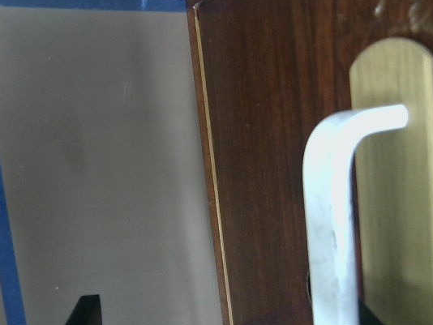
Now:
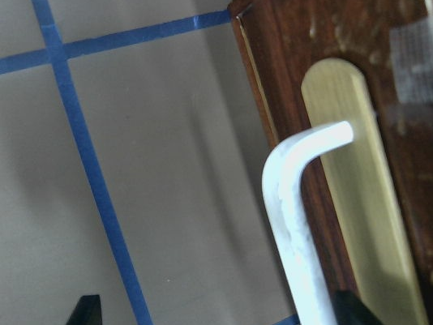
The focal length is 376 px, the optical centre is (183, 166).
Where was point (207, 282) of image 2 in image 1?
[103, 295]
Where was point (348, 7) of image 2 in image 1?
moved
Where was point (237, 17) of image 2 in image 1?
[194, 7]
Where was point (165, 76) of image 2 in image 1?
[97, 54]
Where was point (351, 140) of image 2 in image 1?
moved
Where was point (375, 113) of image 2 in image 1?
moved
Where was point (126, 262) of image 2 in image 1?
[8, 260]
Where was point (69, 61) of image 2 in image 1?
out of view
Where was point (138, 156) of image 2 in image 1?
[47, 138]
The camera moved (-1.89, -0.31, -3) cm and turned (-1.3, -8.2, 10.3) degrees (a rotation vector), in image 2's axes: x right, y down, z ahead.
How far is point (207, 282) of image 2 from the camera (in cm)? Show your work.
Same point in image 1: (103, 295)
Lens distortion: small
Without the rotation = (103, 295) rotated by (1.3, 8.2, -10.3) degrees = (181, 291)
Shift in x = 181 − 207 = -26 px
Pixels from centre = 181 − 183 = -2 px
Depth = (focal length × move right − pixels from centre × move ahead) / shift = (376 × (-1.89) − (-2) × (-3)) / (-26) = (-710.64 − 6) / (-26) = -716.64 / (-26) = 27.6 cm
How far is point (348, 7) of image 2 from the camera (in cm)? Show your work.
Same point in image 1: it moved, so can't triangulate
Depth ≈ 13.4 cm
